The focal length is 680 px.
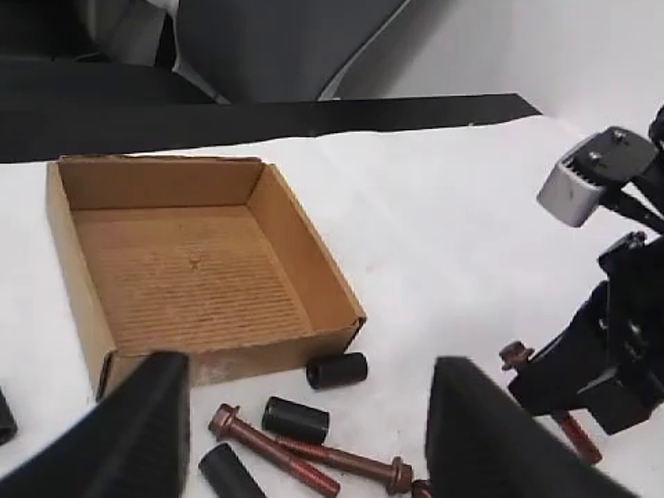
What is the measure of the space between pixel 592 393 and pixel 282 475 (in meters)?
0.16

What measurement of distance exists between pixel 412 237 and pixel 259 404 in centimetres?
22.9

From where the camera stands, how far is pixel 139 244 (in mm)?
437

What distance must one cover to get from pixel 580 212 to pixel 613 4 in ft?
1.93

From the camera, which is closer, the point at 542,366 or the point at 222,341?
the point at 542,366

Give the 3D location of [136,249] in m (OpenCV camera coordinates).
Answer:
(-0.125, 0.000, 0.434)

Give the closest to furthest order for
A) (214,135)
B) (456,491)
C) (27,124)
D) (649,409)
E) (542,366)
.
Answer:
(456,491) < (649,409) < (542,366) < (27,124) < (214,135)

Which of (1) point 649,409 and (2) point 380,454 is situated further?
(2) point 380,454

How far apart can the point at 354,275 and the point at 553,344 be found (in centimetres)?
17.2

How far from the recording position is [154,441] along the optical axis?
0.10 m

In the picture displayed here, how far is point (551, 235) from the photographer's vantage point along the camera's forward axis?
2.113ft

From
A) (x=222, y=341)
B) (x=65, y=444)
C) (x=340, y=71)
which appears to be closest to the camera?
(x=65, y=444)

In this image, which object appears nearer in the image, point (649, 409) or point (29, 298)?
point (649, 409)

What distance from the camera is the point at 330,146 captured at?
24.61 inches

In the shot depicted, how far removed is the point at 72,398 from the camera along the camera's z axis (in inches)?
13.44

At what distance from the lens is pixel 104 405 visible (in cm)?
9.5

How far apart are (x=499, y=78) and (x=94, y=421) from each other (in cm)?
89.9

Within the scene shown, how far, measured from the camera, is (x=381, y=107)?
72.6 centimetres

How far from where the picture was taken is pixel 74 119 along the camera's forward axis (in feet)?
1.70

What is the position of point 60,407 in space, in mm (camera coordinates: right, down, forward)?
(-133, 78, 336)

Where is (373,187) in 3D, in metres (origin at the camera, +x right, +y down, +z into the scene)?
(0.036, -0.053, 0.598)

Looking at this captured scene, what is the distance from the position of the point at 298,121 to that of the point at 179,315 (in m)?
0.29

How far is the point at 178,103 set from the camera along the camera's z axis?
116.9cm
